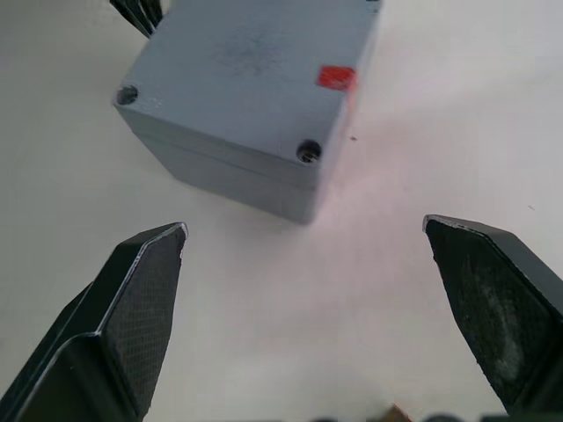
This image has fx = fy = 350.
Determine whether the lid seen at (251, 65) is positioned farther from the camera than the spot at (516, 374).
Yes.
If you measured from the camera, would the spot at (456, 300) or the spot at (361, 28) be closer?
The spot at (456, 300).
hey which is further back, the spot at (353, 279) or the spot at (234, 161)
The spot at (353, 279).
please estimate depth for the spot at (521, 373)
6.3 centimetres.
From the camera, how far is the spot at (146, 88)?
11.4 centimetres.
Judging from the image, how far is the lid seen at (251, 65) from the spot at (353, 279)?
9.5 centimetres.
